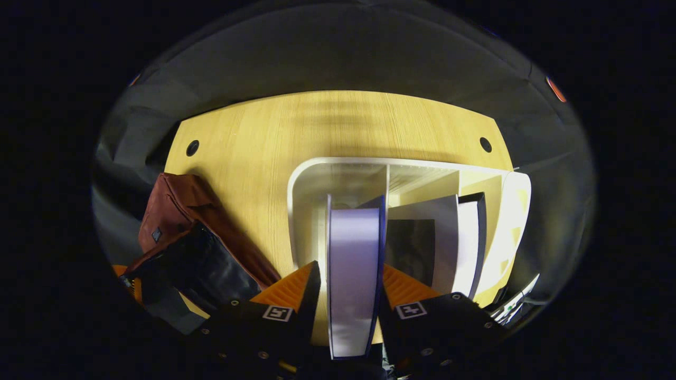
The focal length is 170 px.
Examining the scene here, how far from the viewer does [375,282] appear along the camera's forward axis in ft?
0.342

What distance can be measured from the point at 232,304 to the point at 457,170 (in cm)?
22.0

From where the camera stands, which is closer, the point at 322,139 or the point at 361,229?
the point at 361,229

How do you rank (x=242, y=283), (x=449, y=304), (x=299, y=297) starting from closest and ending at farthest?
1. (x=449, y=304)
2. (x=299, y=297)
3. (x=242, y=283)

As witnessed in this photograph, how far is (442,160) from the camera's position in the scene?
0.293m

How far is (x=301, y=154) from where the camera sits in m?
0.309

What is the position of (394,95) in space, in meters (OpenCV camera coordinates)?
(0.135, -0.283, 0.301)

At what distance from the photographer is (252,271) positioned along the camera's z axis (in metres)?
0.256

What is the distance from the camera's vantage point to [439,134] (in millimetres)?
295

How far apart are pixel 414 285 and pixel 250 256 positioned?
27.0cm

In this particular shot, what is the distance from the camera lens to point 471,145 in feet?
0.957

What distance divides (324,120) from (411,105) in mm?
202

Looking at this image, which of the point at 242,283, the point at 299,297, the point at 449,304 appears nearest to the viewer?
the point at 449,304

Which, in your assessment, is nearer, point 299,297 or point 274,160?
point 299,297

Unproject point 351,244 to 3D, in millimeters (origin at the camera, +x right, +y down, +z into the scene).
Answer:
(12, 28, 109)

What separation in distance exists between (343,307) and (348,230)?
0.209ft

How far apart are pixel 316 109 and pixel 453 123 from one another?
1.050 feet

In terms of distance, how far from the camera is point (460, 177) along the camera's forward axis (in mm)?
140

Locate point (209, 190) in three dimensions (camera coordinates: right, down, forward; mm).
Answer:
(-262, -39, 298)

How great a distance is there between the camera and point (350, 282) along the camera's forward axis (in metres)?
0.105

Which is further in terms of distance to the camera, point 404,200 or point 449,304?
point 404,200

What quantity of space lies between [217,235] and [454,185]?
0.351m

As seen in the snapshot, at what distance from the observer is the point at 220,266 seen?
26.6 centimetres
